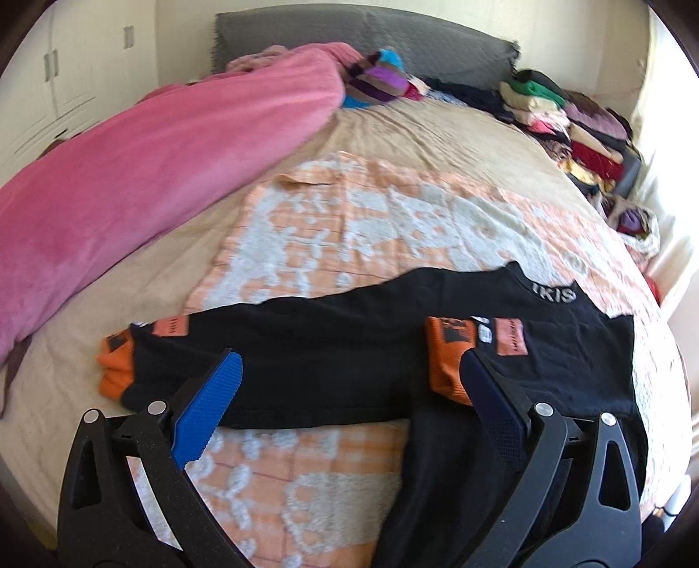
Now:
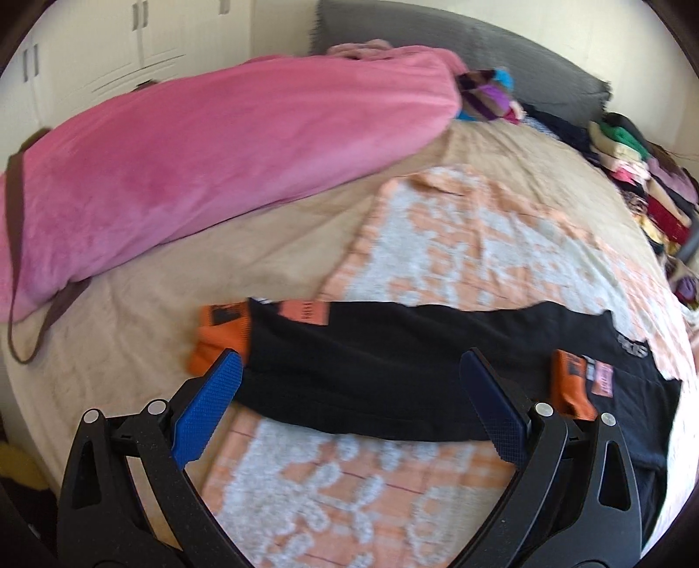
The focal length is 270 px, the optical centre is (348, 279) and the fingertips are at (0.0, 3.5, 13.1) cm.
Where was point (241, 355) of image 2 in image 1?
[129, 372]
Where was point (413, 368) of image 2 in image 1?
[258, 361]
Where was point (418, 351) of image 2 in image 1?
[262, 344]
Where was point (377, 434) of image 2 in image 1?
[239, 426]
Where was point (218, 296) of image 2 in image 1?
[115, 328]
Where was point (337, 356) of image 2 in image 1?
[192, 360]
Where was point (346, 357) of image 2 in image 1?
[198, 360]
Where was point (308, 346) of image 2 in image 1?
[173, 356]
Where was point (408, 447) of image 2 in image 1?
[266, 435]
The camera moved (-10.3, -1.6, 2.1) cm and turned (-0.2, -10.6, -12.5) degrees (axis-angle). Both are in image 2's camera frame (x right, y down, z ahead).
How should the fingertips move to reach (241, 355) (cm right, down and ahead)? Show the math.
In image 1: (129, 372)
Lens distortion: too large to triangulate
Depth by eye ~ 20.3 cm
Right of the camera ~ -8.9 cm
Down from the camera ~ 6.3 cm
From the fingertips = (right, down, depth) - fingertips = (-8.9, 6.3, 20.3) - (0.0, 3.5, 13.1) = (-8.9, 2.8, 7.2) cm
Would closing now pinch that exact spot? no
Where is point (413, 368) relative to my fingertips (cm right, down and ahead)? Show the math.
In image 1: (258, 361)
Lens distortion: too large to triangulate
Depth by eye ~ 20.6 cm
Right of the camera ~ 5.3 cm
Down from the camera ~ 7.3 cm
From the fingertips = (right, down, depth) - fingertips = (5.3, 7.3, 20.6) - (0.0, 3.5, 13.1) = (5.3, 3.8, 7.5) cm
Would closing now pinch that exact spot? no
